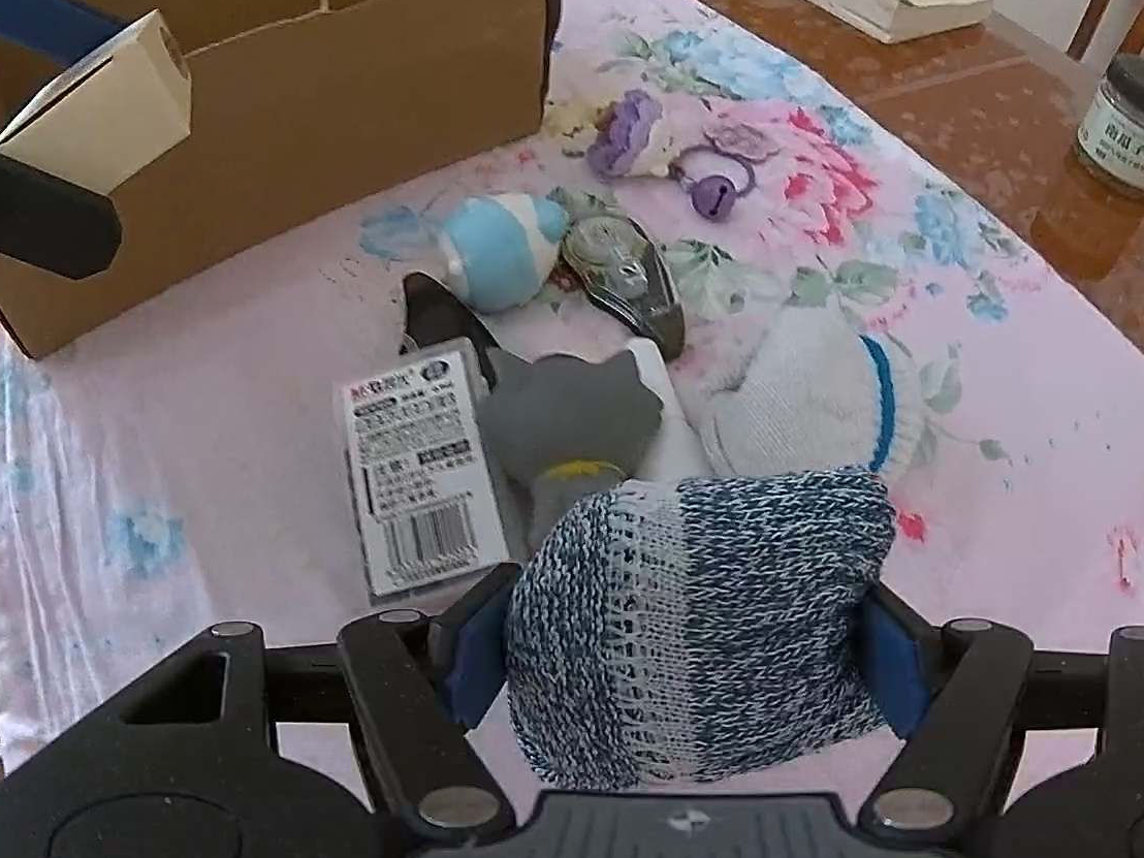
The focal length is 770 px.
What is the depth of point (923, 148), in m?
0.430
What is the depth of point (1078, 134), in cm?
45.5
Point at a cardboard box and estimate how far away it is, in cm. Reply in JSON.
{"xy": [361, 27], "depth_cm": 26.6}
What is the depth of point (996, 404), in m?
0.312
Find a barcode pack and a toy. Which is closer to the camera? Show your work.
Barcode pack: pixel (424, 488), depth ≈ 23.4 cm
Toy: pixel (499, 246), depth ≈ 27.6 cm
Depths: 23.4 < 27.6
Closer: barcode pack
